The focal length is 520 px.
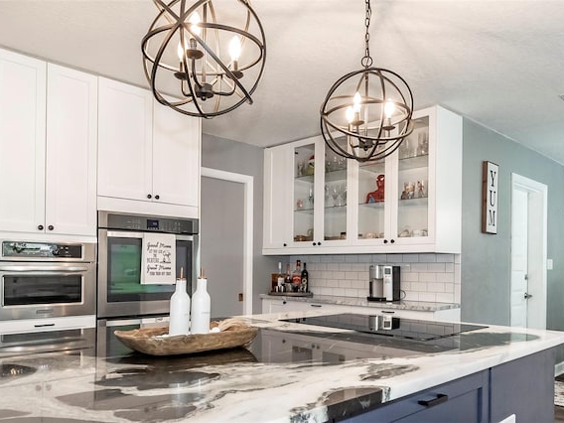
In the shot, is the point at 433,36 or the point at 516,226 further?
the point at 516,226

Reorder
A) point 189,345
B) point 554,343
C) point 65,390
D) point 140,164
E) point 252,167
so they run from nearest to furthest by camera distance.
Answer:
point 65,390, point 189,345, point 554,343, point 140,164, point 252,167

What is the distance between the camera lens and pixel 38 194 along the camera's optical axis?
3004 mm

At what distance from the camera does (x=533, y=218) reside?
5.64m

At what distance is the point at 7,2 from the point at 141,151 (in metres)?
1.27

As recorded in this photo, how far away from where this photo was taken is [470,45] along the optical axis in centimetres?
283

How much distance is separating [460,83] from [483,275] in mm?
1756

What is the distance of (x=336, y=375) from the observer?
49.6 inches

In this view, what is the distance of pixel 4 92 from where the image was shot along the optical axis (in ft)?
9.56

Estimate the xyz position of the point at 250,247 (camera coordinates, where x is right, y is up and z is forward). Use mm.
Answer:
(-312, -362, 5179)

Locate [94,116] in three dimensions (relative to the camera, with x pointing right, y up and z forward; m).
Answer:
(-1.19, 0.60, 3.28)

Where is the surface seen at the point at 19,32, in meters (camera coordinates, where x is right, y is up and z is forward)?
(-1.40, 0.96, 2.75)

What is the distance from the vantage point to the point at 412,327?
2.20 m

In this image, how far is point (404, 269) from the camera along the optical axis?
4.50 meters

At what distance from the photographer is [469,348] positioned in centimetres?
172

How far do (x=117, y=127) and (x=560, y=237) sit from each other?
5083 mm

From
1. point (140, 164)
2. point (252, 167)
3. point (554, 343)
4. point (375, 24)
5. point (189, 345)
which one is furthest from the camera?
point (252, 167)

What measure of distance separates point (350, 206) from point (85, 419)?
380 cm

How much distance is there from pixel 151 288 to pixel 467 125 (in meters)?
2.79

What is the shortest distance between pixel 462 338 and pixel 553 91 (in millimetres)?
2390

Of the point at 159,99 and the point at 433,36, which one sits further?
the point at 433,36

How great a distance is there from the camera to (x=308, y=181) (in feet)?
16.5

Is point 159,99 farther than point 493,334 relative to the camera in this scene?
No
